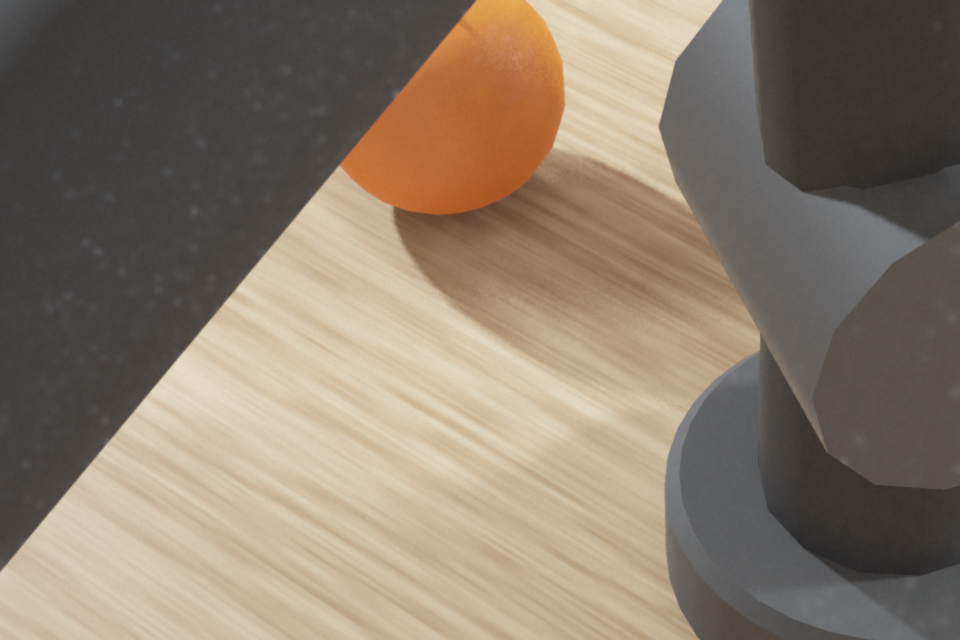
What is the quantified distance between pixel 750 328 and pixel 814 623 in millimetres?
145

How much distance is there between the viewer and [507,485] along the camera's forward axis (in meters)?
0.771

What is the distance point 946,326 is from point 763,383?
0.306 feet

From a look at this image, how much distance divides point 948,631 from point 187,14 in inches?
12.77

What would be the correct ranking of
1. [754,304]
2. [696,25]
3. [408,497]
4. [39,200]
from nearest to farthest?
[39,200]
[754,304]
[408,497]
[696,25]

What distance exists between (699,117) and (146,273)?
0.788 ft

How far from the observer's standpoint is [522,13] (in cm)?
82.2

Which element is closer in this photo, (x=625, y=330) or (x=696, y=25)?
(x=625, y=330)

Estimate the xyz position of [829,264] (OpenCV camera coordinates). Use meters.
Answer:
(0.078, -0.012, 0.601)

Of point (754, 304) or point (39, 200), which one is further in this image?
point (754, 304)

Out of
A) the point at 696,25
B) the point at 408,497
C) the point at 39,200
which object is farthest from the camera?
the point at 696,25

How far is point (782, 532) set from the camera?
70.7 cm

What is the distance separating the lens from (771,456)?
69.6 cm

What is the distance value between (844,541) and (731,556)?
0.100ft

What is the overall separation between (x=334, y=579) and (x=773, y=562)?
128 millimetres

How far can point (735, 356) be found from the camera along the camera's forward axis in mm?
801

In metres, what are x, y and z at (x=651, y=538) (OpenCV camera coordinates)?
(0.048, 0.061, 0.754)

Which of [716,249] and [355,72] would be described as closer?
[355,72]

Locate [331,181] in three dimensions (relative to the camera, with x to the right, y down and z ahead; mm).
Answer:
(-48, -45, 868)

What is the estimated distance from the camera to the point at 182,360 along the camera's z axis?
815mm

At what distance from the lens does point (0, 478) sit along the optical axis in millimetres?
444

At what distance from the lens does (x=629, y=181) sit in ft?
2.818

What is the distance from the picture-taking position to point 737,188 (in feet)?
2.086
